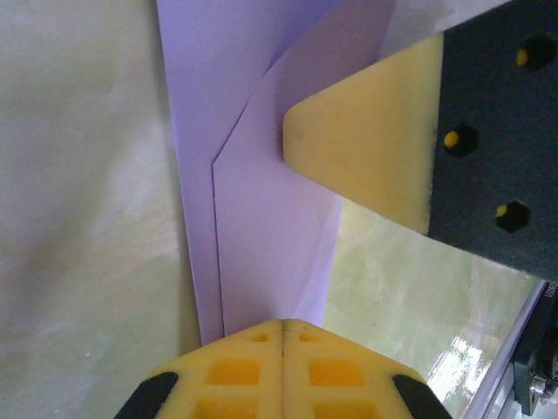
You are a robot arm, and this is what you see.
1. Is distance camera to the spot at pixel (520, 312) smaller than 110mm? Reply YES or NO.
NO
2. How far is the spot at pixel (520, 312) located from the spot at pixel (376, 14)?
approximately 265mm
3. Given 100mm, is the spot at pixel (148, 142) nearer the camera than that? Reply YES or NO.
YES
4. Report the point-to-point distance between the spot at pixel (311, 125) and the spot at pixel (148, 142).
approximately 35mm
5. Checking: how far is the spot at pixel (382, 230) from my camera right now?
approximately 125mm
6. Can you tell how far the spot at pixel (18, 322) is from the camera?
approximately 57mm
